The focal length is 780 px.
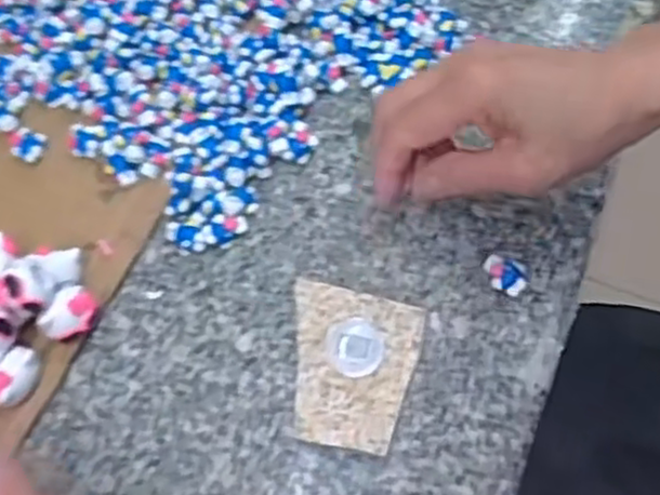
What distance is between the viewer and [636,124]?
0.325 m

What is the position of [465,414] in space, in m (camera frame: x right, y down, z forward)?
(0.061, 0.074, 0.360)

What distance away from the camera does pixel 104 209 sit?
402 millimetres

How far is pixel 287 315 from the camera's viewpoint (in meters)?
0.382

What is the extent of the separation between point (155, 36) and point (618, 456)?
0.352 meters

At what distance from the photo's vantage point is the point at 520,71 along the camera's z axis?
0.326 metres

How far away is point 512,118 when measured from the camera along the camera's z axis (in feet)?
1.076

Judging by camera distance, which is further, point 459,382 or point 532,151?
point 459,382

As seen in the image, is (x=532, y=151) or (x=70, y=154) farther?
(x=70, y=154)

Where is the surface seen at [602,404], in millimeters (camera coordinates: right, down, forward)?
(160, 91, 471)

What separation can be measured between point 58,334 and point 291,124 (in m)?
0.158

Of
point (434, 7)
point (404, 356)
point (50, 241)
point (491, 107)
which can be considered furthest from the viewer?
point (434, 7)

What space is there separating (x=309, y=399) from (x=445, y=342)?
0.229 ft

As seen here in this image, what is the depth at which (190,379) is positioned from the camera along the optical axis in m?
0.369

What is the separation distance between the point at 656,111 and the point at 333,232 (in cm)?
16.3

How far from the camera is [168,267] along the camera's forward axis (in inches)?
15.55

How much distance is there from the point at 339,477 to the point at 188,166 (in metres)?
0.168

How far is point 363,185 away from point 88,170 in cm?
14.7

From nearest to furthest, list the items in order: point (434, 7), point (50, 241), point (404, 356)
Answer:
point (404, 356)
point (50, 241)
point (434, 7)

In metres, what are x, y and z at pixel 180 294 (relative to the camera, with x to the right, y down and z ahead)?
(-0.074, 0.023, 0.389)

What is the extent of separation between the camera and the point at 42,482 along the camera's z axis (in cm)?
35.1

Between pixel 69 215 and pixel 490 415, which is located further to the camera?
pixel 69 215

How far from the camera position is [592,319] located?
0.510 metres
